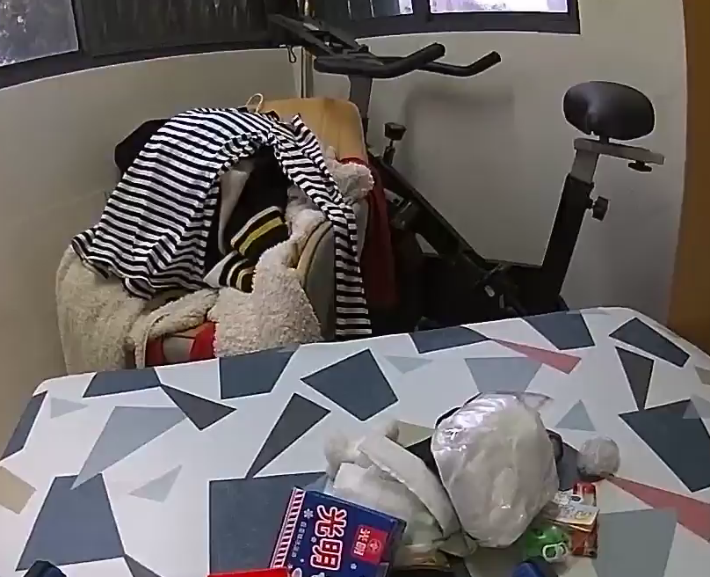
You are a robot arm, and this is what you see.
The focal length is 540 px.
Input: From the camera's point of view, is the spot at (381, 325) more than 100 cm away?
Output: Yep
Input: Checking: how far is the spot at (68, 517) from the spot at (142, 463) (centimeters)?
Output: 10.2 cm
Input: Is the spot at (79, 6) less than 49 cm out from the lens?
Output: Nope
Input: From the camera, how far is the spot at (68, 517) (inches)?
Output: 17.1 in
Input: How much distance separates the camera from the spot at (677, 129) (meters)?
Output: 1.136 m
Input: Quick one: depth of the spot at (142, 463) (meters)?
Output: 0.513 m
